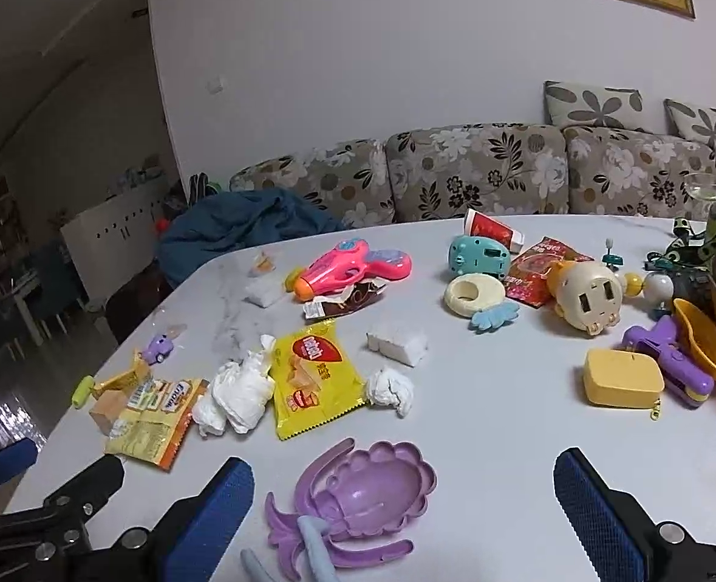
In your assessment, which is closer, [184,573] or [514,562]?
[184,573]

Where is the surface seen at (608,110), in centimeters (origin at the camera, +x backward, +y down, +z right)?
(-127.5, -89.1, 107.9)

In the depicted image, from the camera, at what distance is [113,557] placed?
5.0cm

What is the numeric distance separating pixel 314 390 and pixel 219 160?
1926 millimetres

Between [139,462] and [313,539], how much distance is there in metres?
0.207

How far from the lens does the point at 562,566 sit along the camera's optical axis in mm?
131

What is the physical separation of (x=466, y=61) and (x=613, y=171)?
2.690ft

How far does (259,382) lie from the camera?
27.7 centimetres

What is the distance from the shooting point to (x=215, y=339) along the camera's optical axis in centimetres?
43.1

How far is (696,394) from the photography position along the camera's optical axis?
179mm

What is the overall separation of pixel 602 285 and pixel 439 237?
1.050 ft

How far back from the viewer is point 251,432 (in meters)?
0.278

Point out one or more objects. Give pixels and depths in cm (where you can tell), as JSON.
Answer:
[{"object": "tissues", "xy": [237, 395], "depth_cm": 26.5}, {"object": "purple shell toy", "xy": [364, 492], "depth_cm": 19.4}, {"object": "yellow block", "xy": [622, 386], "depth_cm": 20.5}, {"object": "cream ring", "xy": [473, 295]}]

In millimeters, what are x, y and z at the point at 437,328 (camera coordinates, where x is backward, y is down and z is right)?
(-350, 36, 76)

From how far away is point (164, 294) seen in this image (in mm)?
1328

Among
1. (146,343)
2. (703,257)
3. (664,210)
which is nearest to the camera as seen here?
(703,257)

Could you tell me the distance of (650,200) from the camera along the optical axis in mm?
1267

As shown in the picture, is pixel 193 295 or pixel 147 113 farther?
pixel 147 113
